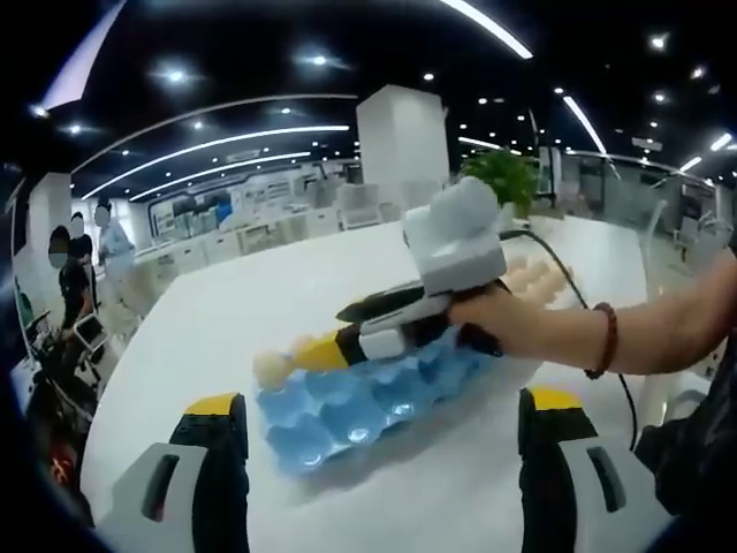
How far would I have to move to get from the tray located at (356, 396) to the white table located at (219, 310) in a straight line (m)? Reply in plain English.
The real-world distance between the tray located at (356, 396) and the white table located at (219, 310) is approximately 0.427 meters.
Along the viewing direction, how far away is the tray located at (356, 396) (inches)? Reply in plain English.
In camera coordinates, the tray located at (356, 396) has a depth of 7.6 inches.
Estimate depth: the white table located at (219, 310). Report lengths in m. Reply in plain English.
In this image, the depth of the white table located at (219, 310) is roughly 0.457 meters.
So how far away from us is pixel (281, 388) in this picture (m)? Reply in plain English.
From the lens, pixel (281, 388) is about 0.210 meters away.
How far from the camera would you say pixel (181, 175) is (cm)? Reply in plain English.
Pixel (181, 175) sits 372.4 centimeters from the camera.
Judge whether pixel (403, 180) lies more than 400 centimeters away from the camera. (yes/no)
no
